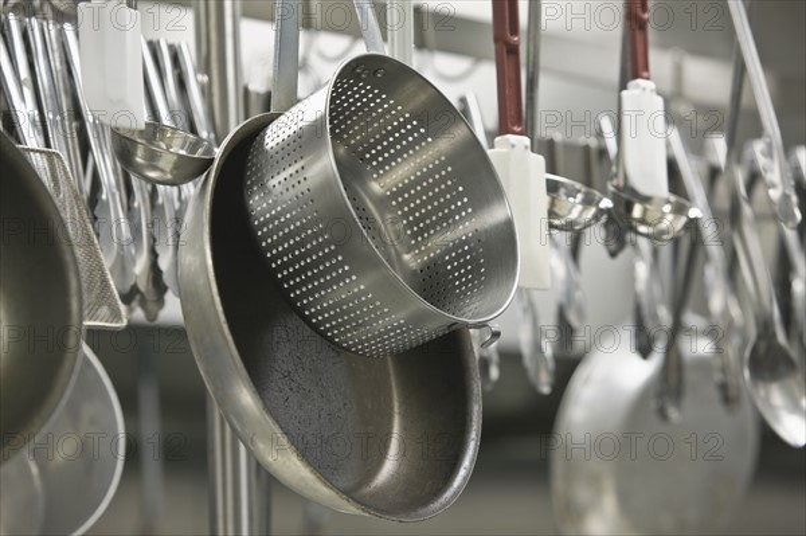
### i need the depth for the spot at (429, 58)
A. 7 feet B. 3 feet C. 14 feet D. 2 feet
A.

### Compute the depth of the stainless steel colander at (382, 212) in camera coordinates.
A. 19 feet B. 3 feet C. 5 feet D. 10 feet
C.

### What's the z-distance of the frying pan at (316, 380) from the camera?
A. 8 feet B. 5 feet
B.

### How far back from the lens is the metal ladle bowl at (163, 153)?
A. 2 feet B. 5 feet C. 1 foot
B.

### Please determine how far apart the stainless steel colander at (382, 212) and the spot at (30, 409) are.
1 foot

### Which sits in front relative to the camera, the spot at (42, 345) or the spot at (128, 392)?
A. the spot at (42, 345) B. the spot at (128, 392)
A.

